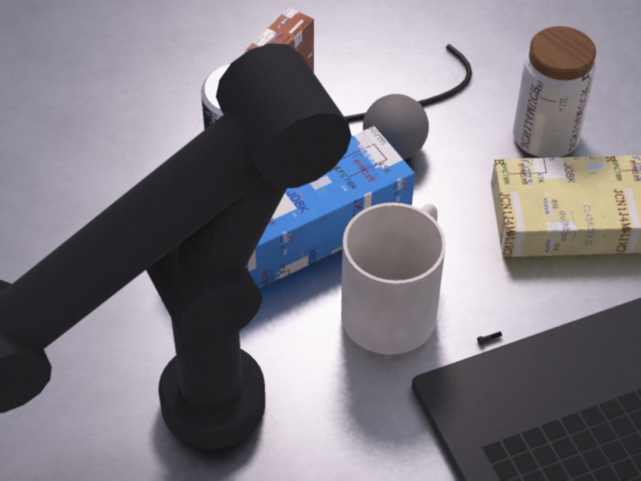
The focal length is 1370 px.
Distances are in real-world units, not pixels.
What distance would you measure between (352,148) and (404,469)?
32.0cm

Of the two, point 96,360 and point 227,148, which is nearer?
point 227,148

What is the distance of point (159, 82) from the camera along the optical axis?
1.461 m

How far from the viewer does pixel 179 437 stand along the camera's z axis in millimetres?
1184

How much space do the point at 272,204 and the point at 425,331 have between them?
0.298 m

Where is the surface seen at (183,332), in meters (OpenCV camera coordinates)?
(-0.104, 0.069, 1.040)

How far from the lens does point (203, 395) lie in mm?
1150

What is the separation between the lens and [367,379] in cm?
123.1

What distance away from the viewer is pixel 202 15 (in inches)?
60.09

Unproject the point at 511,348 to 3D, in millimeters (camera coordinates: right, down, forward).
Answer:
(172, 97, 1238)

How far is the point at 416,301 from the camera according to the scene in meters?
1.191

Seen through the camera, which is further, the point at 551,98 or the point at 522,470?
the point at 551,98

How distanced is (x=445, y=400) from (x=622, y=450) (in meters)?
0.156

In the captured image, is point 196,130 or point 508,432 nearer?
point 508,432

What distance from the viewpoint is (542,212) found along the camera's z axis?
1303mm

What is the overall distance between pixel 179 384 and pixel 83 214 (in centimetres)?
24.7

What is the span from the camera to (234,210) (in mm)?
992
